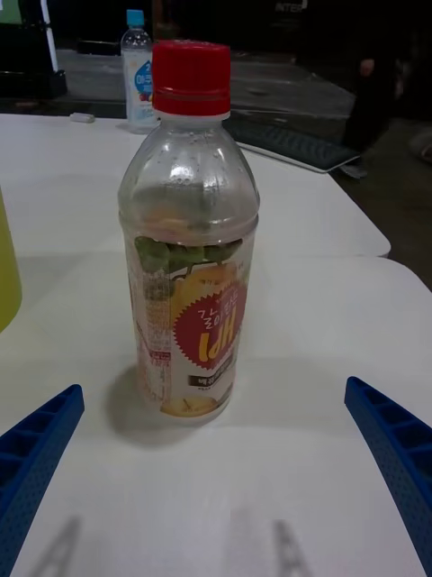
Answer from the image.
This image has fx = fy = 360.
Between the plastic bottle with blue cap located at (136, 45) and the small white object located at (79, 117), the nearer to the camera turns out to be the plastic bottle with blue cap.
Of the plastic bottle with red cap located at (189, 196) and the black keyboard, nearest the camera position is the plastic bottle with red cap.
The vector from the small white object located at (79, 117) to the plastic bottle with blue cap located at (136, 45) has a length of 8.7 inches.
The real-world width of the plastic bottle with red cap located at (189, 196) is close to 2.4 inches.
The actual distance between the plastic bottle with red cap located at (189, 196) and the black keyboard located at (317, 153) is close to 23.6 inches.
